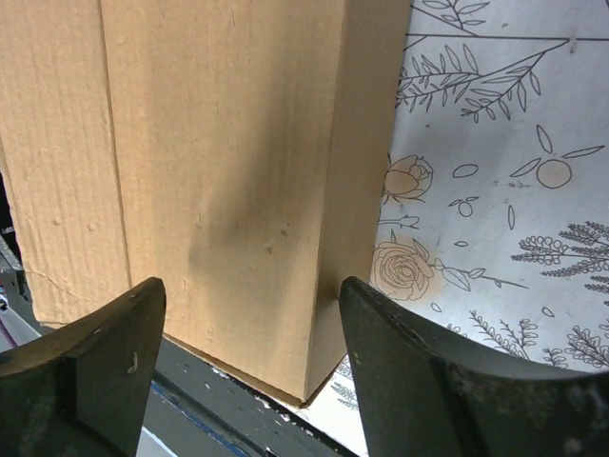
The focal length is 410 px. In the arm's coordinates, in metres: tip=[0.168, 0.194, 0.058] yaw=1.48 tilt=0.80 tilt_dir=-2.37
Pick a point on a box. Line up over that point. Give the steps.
Box: at (189, 114)
Where the gripper would land: (251, 283)
Gap right in the picture ≈ -0.014 m
Gap up in the picture ≈ 0.060 m
Picture right, in the arm's axes = (cos(yaw), sin(yaw)) = (cos(1.48), sin(1.48)) = (0.091, 0.996)
Picture up, in the arm's axes = (-sin(yaw), cos(yaw)) = (-0.996, 0.091)
Move = gap right * picture right + gap up * picture up = -0.014 * (0.091, 0.996) + 0.060 * (-0.996, 0.091) = (-0.061, -0.008) m
Goal = tip + move = (0.168, 0.194) + (-0.061, -0.008) = (0.107, 0.186) m
Length of the move = sqrt((-0.061)^2 + (-0.008)^2) = 0.062 m
Lined up already (within 0.02 m)? 0.062 >= 0.02, so no
